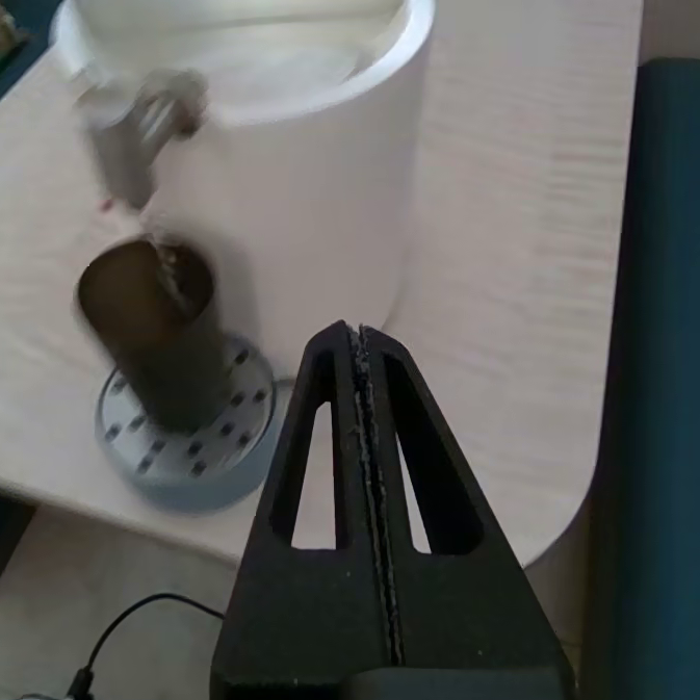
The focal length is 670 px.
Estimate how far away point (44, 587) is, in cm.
119.0
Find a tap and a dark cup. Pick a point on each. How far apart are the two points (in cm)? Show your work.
Tap: at (138, 121), depth ≈ 28.2 cm
Dark cup: at (148, 305), depth ≈ 38.8 cm
Gap across the image ≈ 6.9 cm
Depth gap = 38.8 - 28.2 = 10.6 cm
Total distance = √(gap across the image² + depth gap²) = √(6.9² + 10.6²) = 12.6 cm
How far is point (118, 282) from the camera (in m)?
0.379
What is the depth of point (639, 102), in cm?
116.8
